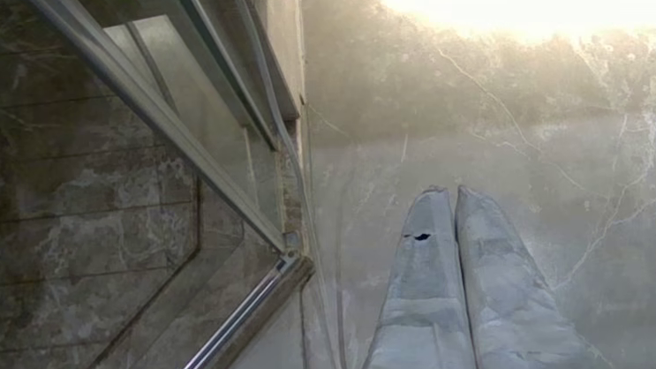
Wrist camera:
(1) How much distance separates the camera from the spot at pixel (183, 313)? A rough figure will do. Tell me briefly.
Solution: The spot at pixel (183, 313) is at a depth of 0.63 meters.
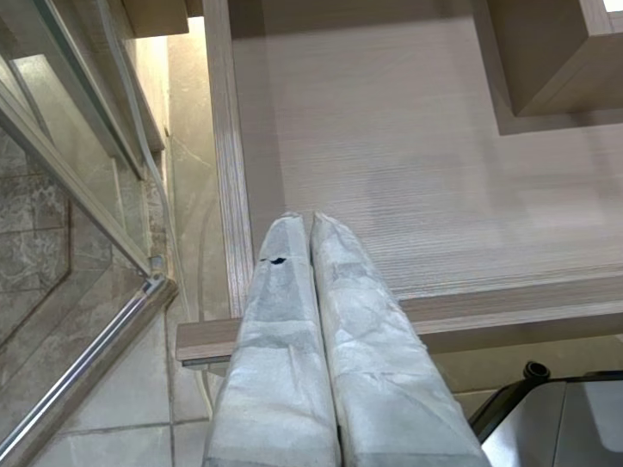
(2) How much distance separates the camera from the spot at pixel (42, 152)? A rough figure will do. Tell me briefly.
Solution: The spot at pixel (42, 152) is at a depth of 0.34 meters.
